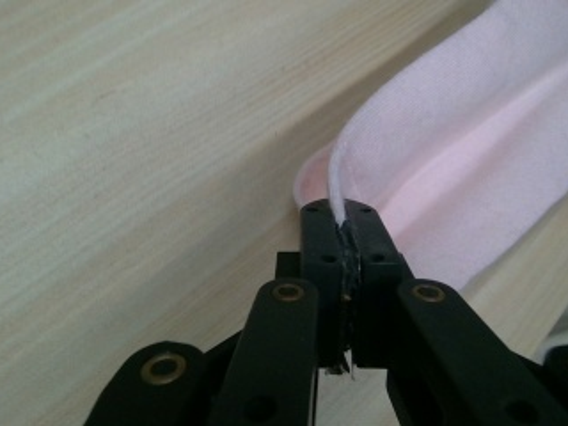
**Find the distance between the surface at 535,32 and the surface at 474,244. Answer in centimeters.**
7.9 cm.

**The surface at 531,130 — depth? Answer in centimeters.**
14.7 cm.

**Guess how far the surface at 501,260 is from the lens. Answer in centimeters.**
15.7 cm.

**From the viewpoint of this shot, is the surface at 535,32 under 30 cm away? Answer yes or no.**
Yes.

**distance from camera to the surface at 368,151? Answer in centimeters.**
12.0 cm.

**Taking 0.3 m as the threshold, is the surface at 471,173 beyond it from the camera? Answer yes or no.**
No.

